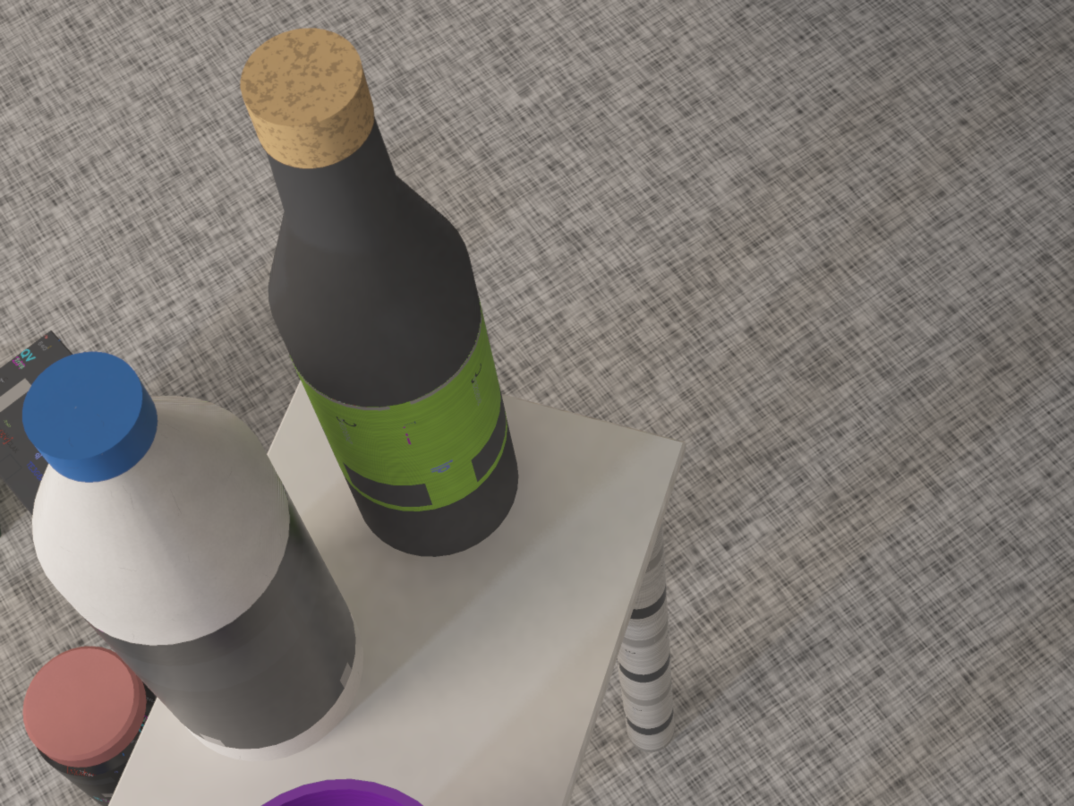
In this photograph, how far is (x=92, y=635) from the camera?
91.0 cm

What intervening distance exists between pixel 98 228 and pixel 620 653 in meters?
0.486

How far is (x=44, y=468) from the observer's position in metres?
0.822

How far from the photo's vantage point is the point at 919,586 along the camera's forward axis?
88.1 centimetres

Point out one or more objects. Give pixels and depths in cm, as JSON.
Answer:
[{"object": "jar", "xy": [87, 716], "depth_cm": 78.7}]

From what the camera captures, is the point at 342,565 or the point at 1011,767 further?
the point at 1011,767

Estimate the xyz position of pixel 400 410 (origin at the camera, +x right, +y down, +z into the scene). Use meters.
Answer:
(-0.041, 0.002, 0.496)

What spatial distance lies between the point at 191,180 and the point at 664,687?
47.5 centimetres

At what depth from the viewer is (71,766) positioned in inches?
31.09

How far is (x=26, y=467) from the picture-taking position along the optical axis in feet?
2.700

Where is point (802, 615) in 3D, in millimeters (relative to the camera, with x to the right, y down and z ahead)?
(140, 112, 879)

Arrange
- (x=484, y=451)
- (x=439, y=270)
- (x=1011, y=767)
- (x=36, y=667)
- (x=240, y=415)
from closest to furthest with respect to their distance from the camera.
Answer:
(x=439, y=270) → (x=484, y=451) → (x=1011, y=767) → (x=36, y=667) → (x=240, y=415)

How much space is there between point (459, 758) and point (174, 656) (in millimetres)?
126

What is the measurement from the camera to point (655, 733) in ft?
2.702

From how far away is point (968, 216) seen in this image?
3.229 ft

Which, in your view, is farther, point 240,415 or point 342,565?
point 240,415

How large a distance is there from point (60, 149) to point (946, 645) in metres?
0.626

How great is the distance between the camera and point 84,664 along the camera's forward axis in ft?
2.624
